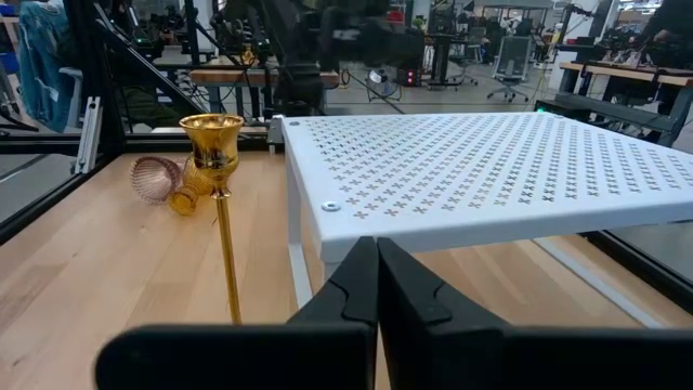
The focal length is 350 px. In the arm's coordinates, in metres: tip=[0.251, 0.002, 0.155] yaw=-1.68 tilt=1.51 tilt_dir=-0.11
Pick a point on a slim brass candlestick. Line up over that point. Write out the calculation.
Slim brass candlestick: at (212, 129)
Going straight down, the gripper lands: below the picture
Error right in the picture: about -0.076 m
Error up in the picture: about 0.079 m
Picture right, in the arm's axes = (cos(yaw), sin(yaw)) = (cos(-1.68), sin(-1.68)) = (-0.109, -0.994)
Picture up, in the arm's axes = (-sin(yaw), cos(yaw)) = (0.994, -0.109)
Move = error right * picture right + error up * picture up = -0.076 * (-0.109, -0.994) + 0.079 * (0.994, -0.109) = (0.087, 0.067) m
New position = tip + move = (0.251, 0.002) + (0.087, 0.067) = (0.338, 0.069) m
Distance to move = sqrt(0.087^2 + 0.067^2) = 0.110 m
Lined up before moving (within 0.02 m)? 0.110 >= 0.02, so no
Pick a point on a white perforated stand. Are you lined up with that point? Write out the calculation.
White perforated stand: at (439, 182)
Going straight down, the gripper lands: below the picture
Error right in the picture: about 0.047 m
Error up in the picture: about 0.105 m
Picture right, in the arm's axes = (cos(yaw), sin(yaw)) = (cos(-1.68), sin(-1.68)) = (-0.109, -0.994)
Picture up, in the arm's axes = (-sin(yaw), cos(yaw)) = (0.994, -0.109)
Move = error right * picture right + error up * picture up = 0.047 * (-0.109, -0.994) + 0.105 * (0.994, -0.109) = (0.099, -0.058) m
New position = tip + move = (0.251, 0.002) + (0.099, -0.058) = (0.350, -0.056) m
Distance to move = sqrt(0.099^2 + (-0.058)^2) = 0.115 m
Lined up (within 0.02 m)? 0.115 >= 0.02, so no
